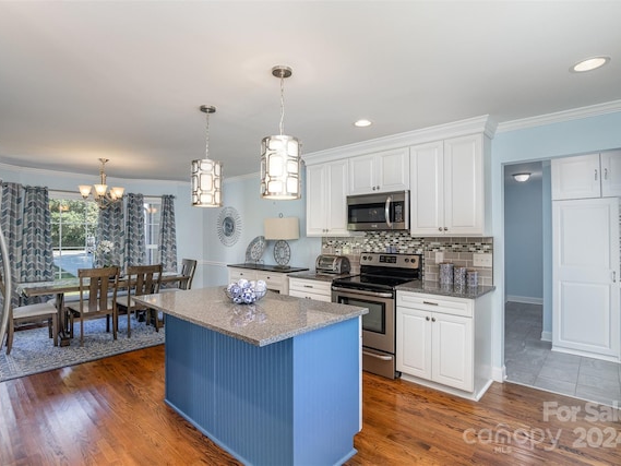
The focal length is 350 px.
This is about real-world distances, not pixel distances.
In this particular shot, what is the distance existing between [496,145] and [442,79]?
1.42 metres

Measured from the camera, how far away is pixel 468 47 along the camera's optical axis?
1.93 m

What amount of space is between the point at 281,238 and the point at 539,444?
354 cm

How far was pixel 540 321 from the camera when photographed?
5.59m

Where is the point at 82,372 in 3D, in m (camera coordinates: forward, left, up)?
(3.51, 2.30, -1.41)

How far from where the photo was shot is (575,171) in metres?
4.09

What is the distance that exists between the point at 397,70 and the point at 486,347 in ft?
8.45

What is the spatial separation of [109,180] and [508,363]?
22.1ft

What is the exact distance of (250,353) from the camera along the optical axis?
6.93ft

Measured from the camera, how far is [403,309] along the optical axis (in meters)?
3.34

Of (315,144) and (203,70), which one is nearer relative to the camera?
(203,70)

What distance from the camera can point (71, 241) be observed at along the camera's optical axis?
5982 mm

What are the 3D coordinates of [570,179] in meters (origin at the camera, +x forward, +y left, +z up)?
(4.13, -3.03, 0.62)

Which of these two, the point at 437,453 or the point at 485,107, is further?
the point at 485,107

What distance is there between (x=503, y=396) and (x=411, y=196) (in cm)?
197

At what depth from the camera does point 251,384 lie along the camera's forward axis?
6.89ft

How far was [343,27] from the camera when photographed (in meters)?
1.75

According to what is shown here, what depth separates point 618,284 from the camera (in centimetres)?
385

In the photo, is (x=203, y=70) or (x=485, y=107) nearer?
(x=203, y=70)

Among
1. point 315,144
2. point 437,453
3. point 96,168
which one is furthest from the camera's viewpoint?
point 96,168

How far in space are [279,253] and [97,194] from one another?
2656mm

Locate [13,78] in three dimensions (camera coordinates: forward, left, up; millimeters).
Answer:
(2277, 1943, 1014)

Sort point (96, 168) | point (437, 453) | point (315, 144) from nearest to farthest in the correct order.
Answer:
point (437, 453), point (315, 144), point (96, 168)
